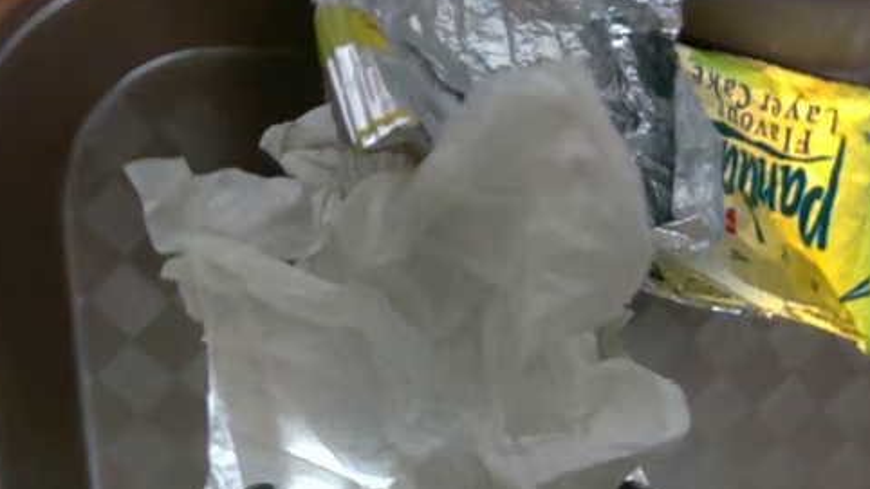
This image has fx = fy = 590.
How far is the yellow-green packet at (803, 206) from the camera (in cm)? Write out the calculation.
Actual size ≈ 4.8 cm
Opposite edges: (792, 317), (817, 79)
Size in the image = √((817 − 792)² + (317 − 79)²) = 239 px
Distance from the camera = focal length × actual size / size in the image = 590 × 4.8 / 239 = 11.8 cm
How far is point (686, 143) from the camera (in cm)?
11.2
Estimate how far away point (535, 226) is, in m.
0.085
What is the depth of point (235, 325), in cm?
9.1
